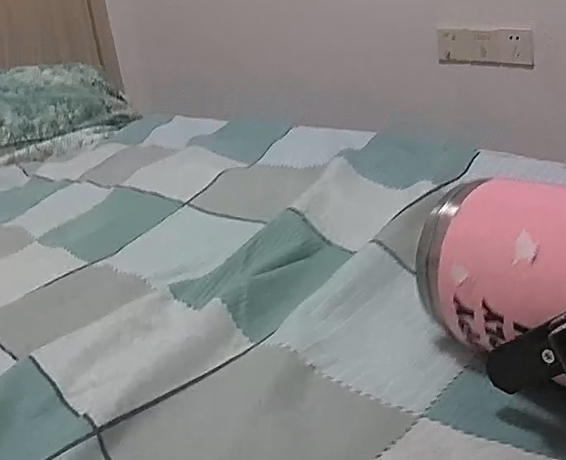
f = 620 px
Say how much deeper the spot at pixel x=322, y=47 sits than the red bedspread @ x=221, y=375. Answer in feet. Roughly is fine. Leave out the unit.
not in frame
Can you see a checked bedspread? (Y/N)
Y
